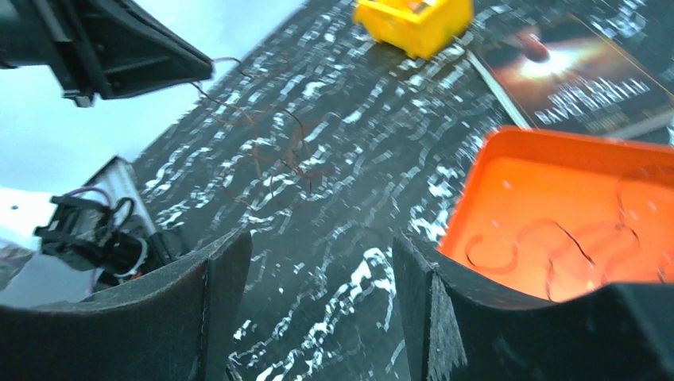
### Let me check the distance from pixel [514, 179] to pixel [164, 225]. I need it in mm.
Looks like 532 millimetres.

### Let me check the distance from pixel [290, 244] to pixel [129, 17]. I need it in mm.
Looks like 300 millimetres.

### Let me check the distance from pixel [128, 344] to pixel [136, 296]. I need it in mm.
Looks like 14 millimetres.

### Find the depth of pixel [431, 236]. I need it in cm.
I'd say 38.6 centimetres.

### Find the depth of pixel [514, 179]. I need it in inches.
Close to 14.9 inches.

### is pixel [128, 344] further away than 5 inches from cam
No.

